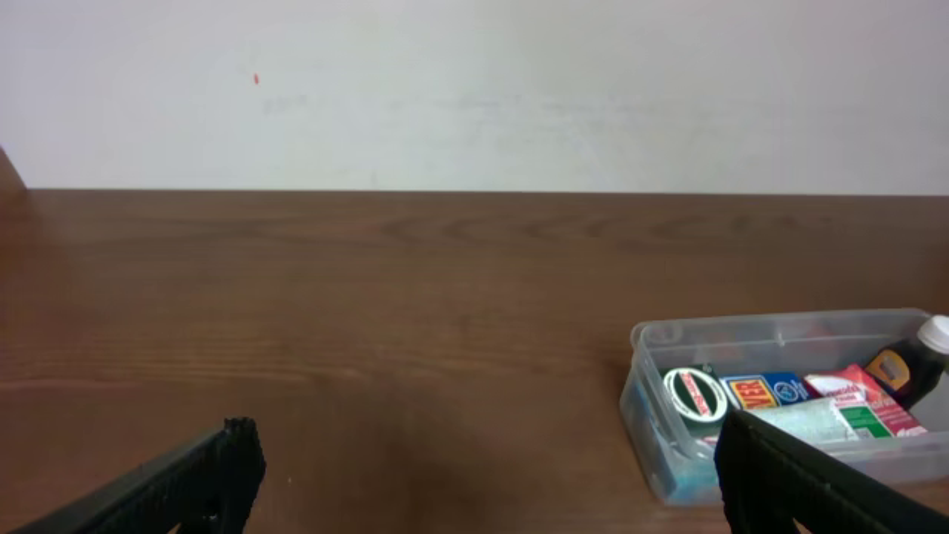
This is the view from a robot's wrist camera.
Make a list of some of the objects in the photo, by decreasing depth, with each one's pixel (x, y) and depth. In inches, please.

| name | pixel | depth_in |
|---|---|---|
| blue and yellow box | [768, 389] | 18.2 |
| dark bottle with white cap | [908, 370] | 17.5 |
| red packet | [865, 405] | 16.5 |
| clear plastic bin | [679, 469] | 14.4 |

